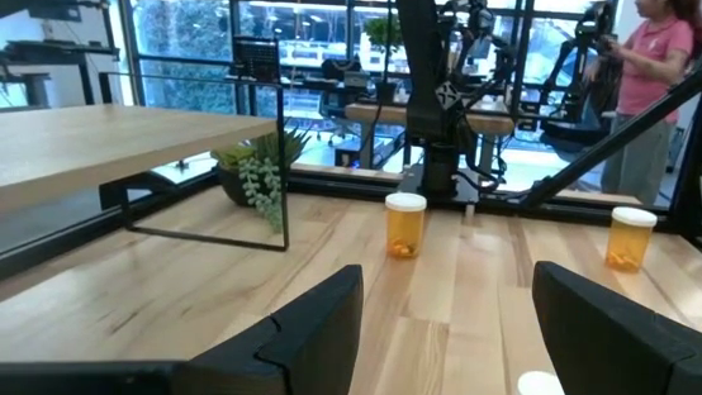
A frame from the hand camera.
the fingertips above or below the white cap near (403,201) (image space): below
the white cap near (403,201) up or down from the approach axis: down
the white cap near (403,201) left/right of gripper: left
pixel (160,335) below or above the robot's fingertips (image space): below
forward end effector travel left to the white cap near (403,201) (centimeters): 33
